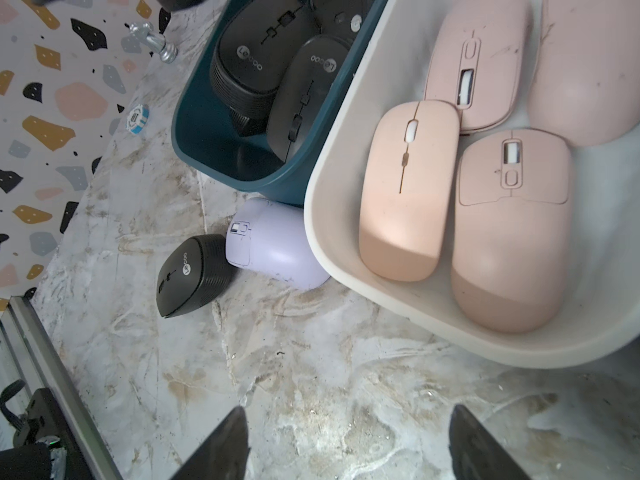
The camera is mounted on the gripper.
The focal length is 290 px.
The white bin located at [524, 354]: left or right of the hand?
Answer: Easy: right.
How far should the fingers shift up or down, in the wrist frame, to be in line with the white bin located at [524, 354]?
Answer: That's 9 mm up, gripper frame.
Ignoring left-right and up-down, how far ahead of the fingers along the gripper's pointing direction is the white bin located at [524, 354]?
Answer: 20 mm ahead.
